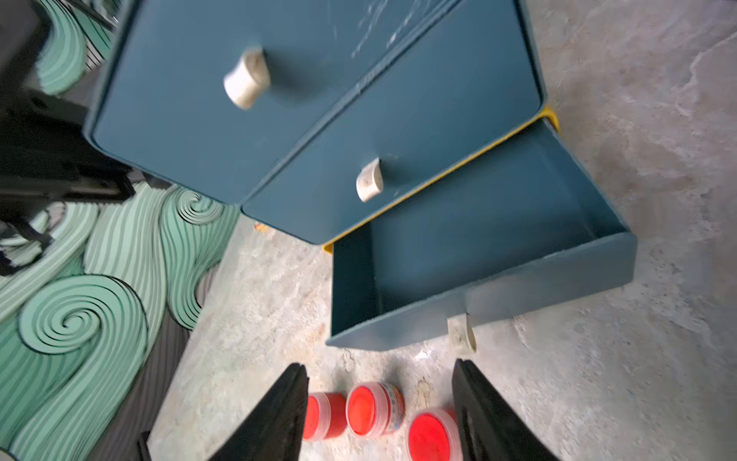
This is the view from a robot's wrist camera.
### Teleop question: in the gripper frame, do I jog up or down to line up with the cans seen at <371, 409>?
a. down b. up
a.

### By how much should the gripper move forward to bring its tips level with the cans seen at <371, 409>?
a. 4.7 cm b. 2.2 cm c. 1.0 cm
a.

